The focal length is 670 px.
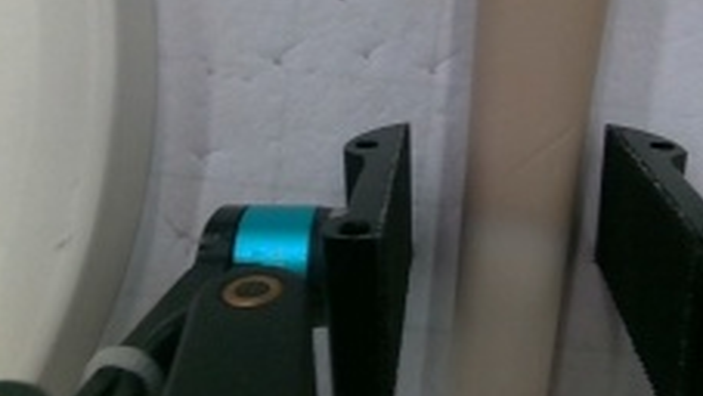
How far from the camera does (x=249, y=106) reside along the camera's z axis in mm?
114

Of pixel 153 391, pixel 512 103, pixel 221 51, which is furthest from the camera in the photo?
pixel 221 51

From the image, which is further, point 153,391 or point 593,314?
point 593,314

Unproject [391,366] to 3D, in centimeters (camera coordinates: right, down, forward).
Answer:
(0.5, 2.0, 8.1)

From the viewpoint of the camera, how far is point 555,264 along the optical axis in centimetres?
8.9

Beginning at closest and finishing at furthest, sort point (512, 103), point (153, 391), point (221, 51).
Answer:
point (153, 391), point (512, 103), point (221, 51)

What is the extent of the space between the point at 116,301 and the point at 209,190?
2.3 cm

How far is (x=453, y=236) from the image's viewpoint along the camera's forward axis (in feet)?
0.359

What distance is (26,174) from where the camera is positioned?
10.7 centimetres

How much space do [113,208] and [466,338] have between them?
5.7 centimetres

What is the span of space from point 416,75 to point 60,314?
6.5 centimetres

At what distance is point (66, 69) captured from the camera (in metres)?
0.106

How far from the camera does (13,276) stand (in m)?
0.108

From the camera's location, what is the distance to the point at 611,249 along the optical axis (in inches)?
3.40

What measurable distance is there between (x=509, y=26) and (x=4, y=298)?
0.281 feet

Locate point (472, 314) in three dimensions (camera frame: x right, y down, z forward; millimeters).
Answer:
(18, 17, 101)

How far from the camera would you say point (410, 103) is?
11.0cm

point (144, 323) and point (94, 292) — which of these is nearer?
point (144, 323)

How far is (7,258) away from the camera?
0.108 metres

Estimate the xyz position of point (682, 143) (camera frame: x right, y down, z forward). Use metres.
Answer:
(0.054, -0.009, 0.104)

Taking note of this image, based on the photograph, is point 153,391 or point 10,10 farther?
point 10,10

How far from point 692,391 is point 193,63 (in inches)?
3.51

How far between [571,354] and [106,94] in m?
0.083
